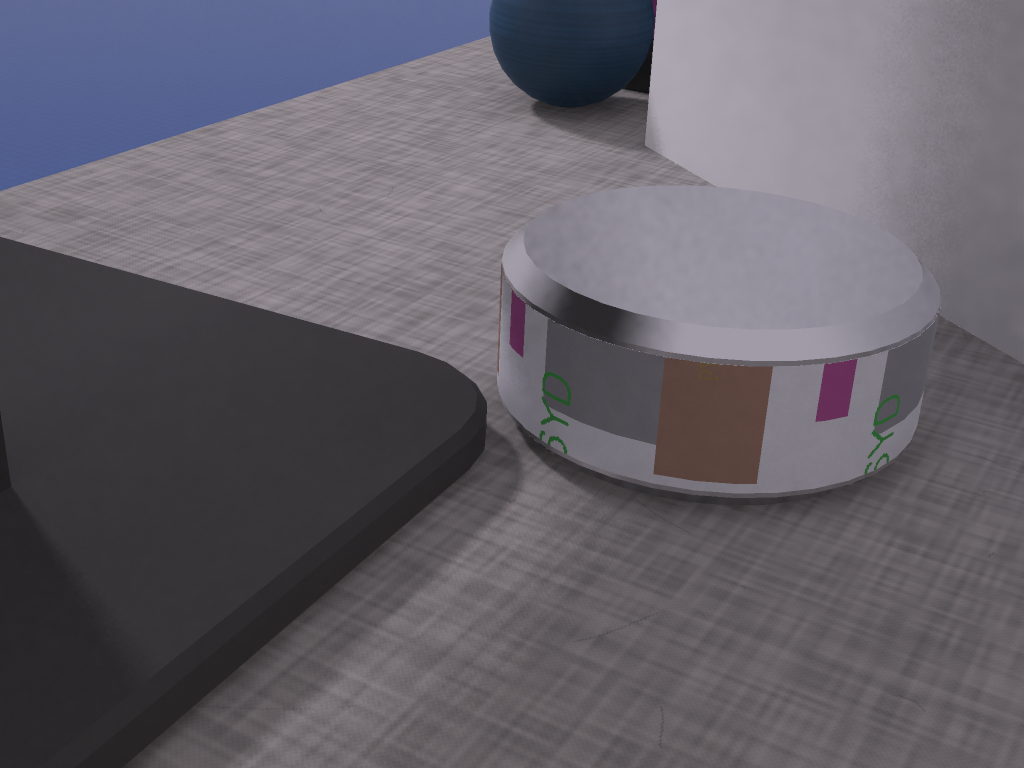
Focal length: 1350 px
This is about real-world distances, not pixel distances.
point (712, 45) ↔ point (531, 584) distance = 231 mm.
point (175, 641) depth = 188 mm.
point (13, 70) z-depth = 3922 mm.
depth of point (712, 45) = 401 mm.
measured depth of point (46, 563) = 204 mm.
